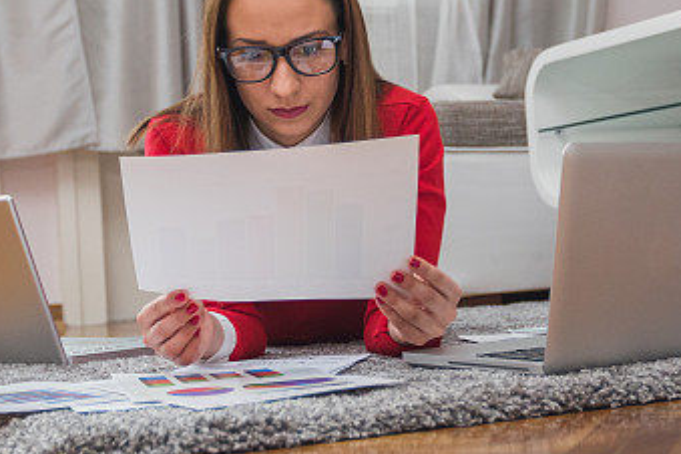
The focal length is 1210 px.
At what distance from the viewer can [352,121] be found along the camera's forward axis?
155 cm

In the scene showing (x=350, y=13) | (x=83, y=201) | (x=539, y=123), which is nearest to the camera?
(x=350, y=13)

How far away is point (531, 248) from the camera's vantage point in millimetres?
2825

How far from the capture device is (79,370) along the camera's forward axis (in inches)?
63.5

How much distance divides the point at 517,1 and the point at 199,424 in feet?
9.73

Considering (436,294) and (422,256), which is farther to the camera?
(422,256)

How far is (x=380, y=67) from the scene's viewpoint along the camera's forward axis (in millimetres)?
3619

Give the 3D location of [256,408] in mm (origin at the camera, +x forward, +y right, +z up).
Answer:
(1094, -75, -163)

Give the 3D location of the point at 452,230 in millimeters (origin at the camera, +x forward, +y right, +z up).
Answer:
(2710, 252, -6)

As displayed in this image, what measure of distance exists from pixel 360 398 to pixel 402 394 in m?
0.04

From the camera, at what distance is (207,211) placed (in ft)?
4.16

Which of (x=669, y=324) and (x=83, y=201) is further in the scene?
(x=83, y=201)

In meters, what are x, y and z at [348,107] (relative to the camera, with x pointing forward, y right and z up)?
(1.56, 0.01, 0.15)

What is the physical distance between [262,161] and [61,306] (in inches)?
88.8

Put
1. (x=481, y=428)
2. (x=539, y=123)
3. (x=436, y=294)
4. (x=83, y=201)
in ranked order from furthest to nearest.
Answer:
(x=83, y=201)
(x=539, y=123)
(x=436, y=294)
(x=481, y=428)

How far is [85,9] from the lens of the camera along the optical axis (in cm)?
322

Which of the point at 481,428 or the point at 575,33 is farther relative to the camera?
the point at 575,33

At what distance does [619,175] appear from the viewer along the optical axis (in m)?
1.18

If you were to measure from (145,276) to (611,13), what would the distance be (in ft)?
10.1

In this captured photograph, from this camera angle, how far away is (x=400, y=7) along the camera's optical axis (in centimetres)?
363

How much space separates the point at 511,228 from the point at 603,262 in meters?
1.60

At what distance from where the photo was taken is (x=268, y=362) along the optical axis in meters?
1.48

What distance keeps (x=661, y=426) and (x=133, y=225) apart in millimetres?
580
